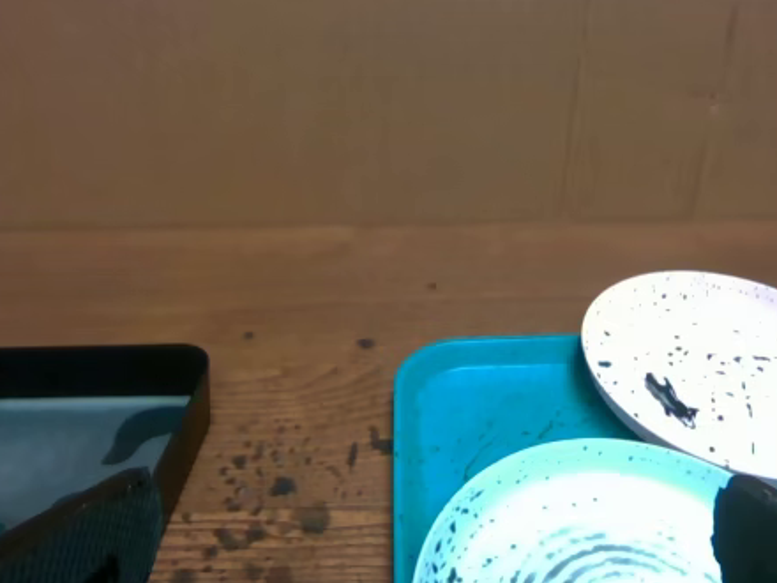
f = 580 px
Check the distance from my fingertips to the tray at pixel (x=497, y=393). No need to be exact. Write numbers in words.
twenty-eight centimetres
